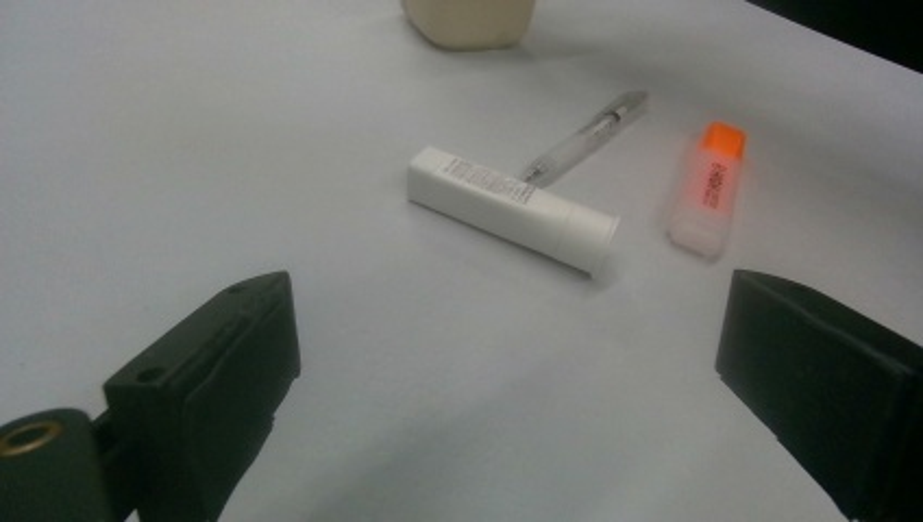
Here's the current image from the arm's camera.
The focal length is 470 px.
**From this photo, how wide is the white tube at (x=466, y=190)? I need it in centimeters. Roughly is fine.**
2 centimeters

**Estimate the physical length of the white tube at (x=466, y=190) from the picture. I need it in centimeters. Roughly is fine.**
9 centimeters

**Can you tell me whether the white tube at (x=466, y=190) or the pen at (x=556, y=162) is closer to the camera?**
the white tube

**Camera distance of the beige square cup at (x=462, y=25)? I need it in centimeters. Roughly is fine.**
31 centimeters

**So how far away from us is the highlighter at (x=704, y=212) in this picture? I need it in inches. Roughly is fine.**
8 inches

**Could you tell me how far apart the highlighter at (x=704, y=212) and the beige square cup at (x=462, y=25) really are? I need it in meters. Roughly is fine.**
0.20 meters

